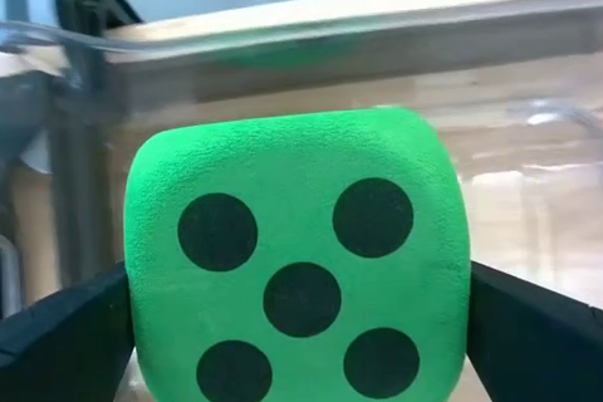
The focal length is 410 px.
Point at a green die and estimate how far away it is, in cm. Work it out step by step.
Location: (293, 298)
Opposite edges: (131, 277), (469, 261)
Size in the image = sqrt((469 - 131)^2 + (277 - 261)^2) = 338 px
Physical size ≈ 7.4 cm
Depth = focal length * physical size / size in the image = 410 * 7.4 / 338 = 9.0 cm
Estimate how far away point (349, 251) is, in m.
0.09
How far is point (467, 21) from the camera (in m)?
0.17
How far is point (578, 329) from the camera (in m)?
0.07
